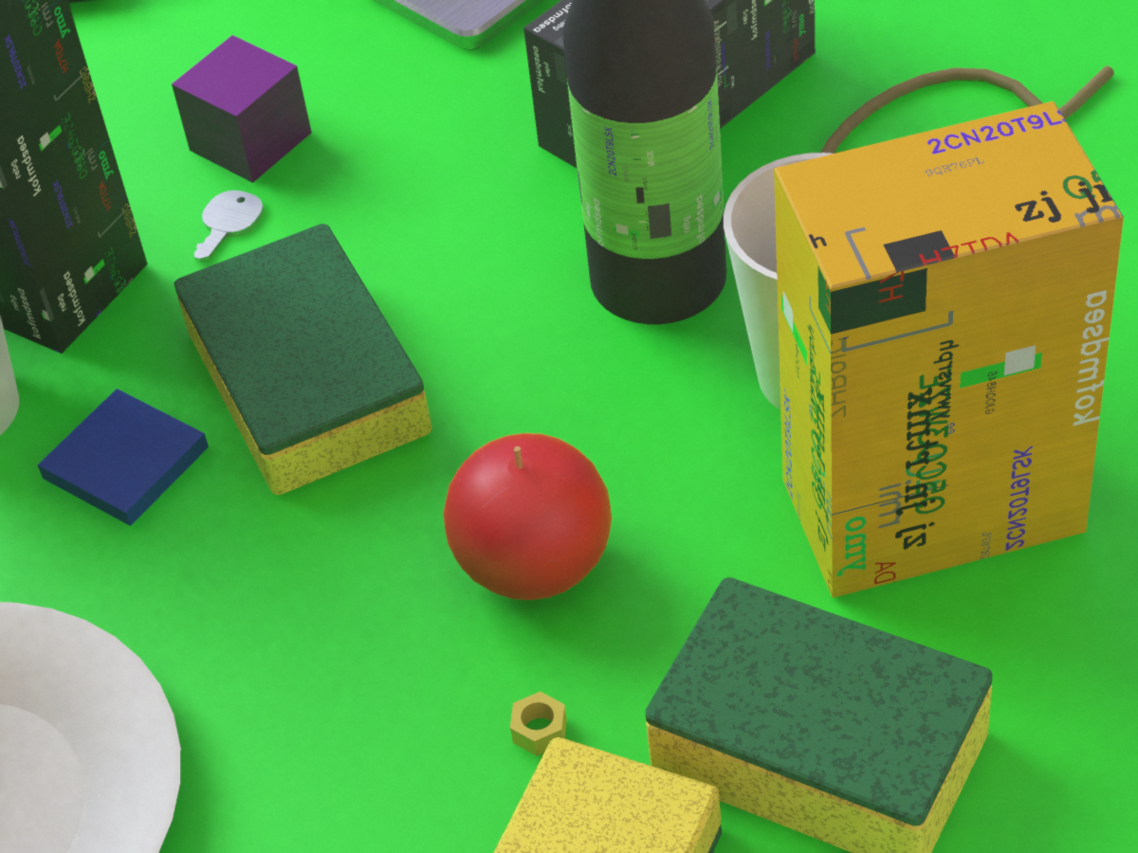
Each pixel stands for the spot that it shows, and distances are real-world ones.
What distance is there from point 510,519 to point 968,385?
0.580 ft

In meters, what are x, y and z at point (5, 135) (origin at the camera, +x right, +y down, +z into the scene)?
(-0.226, -0.117, 0.973)

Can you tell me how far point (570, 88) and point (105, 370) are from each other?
24.4 cm

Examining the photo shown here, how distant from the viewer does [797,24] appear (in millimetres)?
1121

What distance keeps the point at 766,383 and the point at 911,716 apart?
0.630 feet

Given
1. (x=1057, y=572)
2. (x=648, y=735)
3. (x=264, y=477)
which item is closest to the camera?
(x=648, y=735)

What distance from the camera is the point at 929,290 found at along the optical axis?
82.0 cm

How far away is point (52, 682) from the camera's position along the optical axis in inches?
36.55

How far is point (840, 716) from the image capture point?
85.2cm

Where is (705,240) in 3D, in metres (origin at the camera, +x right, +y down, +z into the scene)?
(0.057, -0.078, 1.014)

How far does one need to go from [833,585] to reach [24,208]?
0.366 m

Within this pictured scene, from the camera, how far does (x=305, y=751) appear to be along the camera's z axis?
909 mm

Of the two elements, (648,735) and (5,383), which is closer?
(648,735)

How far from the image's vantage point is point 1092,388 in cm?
88.1

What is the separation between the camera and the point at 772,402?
1.003 m

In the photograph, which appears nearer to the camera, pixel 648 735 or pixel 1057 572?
pixel 648 735

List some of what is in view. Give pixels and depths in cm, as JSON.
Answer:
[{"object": "key", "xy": [228, 220], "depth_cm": 110.1}, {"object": "sponge", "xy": [302, 358], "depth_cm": 100.0}]

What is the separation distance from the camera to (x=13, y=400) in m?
1.031
